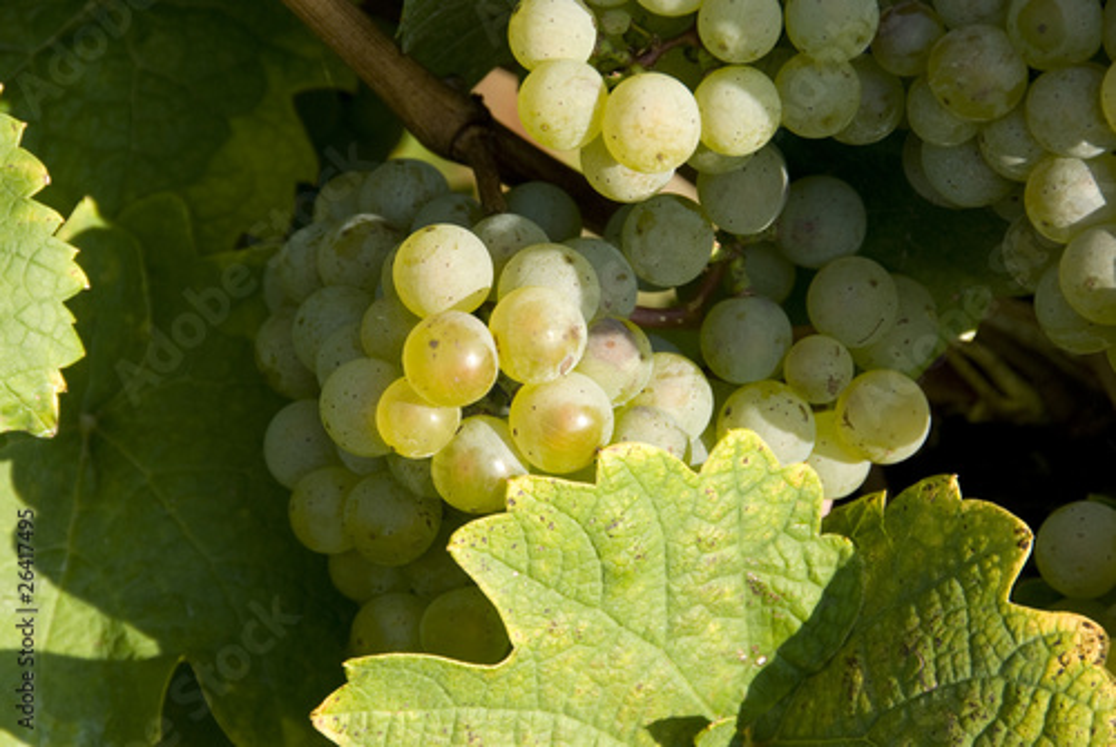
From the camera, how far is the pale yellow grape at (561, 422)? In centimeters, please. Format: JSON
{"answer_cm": 25}
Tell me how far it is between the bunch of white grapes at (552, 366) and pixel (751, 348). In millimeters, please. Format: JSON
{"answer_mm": 36}
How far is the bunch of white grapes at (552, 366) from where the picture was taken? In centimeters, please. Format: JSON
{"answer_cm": 25}
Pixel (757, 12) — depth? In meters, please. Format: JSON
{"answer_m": 0.25}
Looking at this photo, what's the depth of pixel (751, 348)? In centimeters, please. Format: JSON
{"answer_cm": 27}
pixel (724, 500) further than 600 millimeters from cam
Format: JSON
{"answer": false}
